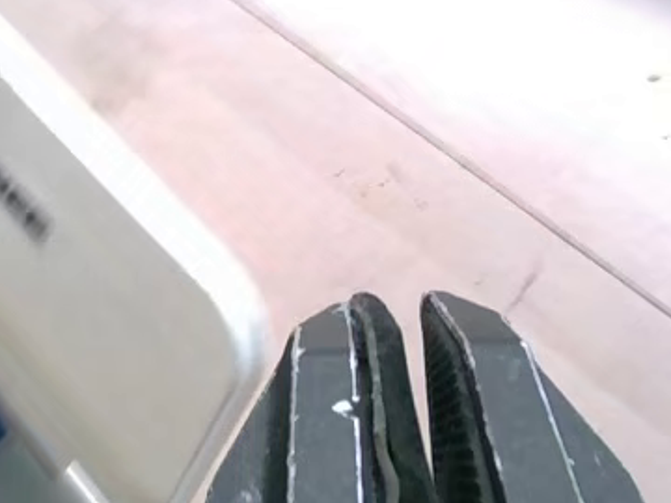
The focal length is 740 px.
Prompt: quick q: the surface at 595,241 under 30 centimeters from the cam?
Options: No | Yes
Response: Yes

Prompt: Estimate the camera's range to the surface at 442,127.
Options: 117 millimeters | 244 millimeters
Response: 244 millimeters

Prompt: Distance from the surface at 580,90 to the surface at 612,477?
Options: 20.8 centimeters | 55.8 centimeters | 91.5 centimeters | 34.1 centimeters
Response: 20.8 centimeters

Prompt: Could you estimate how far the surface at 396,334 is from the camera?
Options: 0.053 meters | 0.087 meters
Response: 0.087 meters

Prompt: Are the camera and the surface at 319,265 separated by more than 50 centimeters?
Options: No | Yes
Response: No

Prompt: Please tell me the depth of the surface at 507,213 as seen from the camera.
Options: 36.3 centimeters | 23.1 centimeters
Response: 23.1 centimeters

